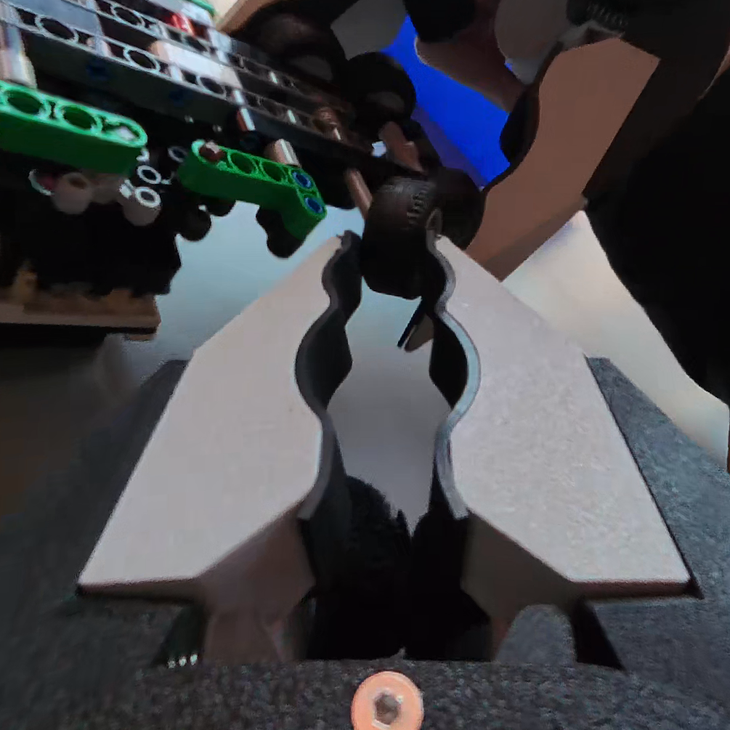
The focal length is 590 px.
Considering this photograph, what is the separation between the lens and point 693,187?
232 mm

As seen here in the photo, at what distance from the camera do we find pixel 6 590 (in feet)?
0.222

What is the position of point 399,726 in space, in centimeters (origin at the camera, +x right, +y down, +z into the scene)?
(0.3, 3.2, 5.6)

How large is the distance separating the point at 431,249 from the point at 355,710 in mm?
91

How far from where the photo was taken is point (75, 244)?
12.2 centimetres

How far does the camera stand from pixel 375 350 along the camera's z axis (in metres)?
0.256

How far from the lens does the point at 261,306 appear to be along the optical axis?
11.1 cm

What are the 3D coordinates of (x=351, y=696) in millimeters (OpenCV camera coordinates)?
(-1, 28, 54)

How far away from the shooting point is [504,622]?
0.077m

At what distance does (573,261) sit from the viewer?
1.560 feet

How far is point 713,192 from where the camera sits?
0.758 ft

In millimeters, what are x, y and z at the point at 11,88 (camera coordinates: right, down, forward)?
(-56, -45, 93)

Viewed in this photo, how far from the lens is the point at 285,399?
8.9 cm
